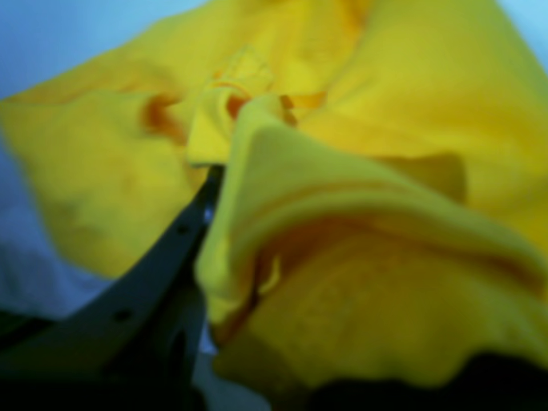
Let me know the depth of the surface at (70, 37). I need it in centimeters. 23.4 cm.
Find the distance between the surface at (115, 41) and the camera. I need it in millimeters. 217 mm.
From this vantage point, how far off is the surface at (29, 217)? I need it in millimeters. 328 mm.
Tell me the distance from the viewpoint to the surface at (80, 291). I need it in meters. 0.323 m.
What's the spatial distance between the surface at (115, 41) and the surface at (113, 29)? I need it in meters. 0.009 m.
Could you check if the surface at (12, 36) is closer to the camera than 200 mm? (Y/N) N.
